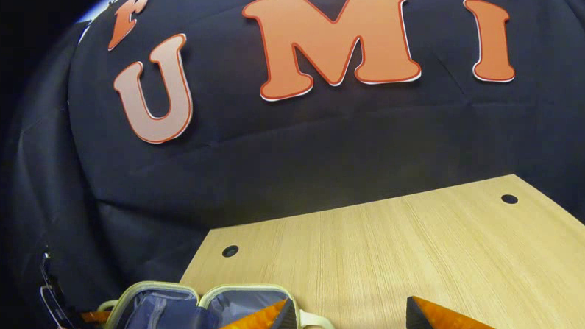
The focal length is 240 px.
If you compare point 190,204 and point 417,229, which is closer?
point 417,229

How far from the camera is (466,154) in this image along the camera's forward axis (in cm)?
53.0

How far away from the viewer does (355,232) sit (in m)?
0.558

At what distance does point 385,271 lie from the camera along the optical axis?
16.14 inches

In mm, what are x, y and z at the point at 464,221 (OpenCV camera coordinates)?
(426, 151, 460)

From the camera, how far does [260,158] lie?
1.924 feet

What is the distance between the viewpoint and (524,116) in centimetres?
42.9

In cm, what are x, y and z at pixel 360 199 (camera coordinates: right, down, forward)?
(19.1, 11.1, 63.6)

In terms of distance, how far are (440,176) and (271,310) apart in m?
0.629

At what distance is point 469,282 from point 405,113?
443 millimetres

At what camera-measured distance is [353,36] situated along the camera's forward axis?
42.0 cm

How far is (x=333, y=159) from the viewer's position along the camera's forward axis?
0.578 metres

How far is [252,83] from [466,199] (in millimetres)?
663

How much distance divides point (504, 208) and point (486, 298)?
33.8 cm

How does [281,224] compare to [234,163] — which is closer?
[234,163]

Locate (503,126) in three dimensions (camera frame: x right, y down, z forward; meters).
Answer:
(0.572, -0.158, 0.462)

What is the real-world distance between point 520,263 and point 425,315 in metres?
0.449

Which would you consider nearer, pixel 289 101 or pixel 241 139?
pixel 289 101

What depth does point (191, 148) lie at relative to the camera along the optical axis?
579mm

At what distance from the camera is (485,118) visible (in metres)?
0.466

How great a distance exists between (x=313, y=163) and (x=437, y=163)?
1.107ft
